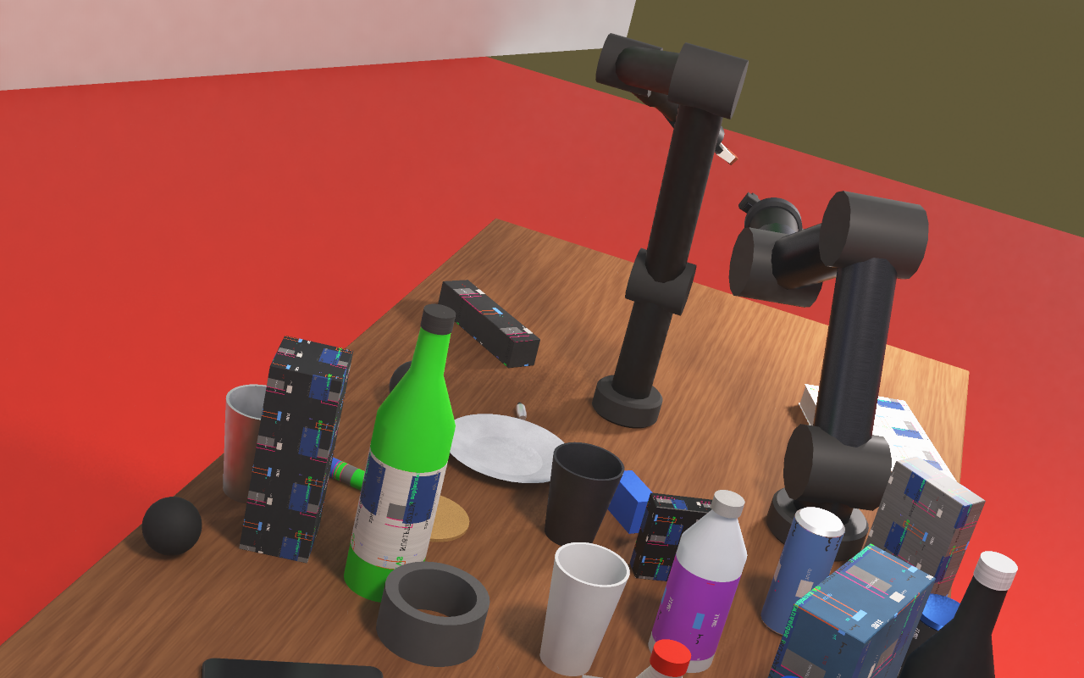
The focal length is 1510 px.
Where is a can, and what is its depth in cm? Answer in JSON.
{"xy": [802, 564], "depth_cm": 154.7}
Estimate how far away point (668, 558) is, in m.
1.619
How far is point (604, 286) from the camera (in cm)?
236.3
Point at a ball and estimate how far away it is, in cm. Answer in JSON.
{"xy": [172, 525], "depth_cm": 144.0}
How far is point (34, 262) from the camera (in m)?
3.609
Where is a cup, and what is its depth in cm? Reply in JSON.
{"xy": [580, 491], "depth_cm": 160.8}
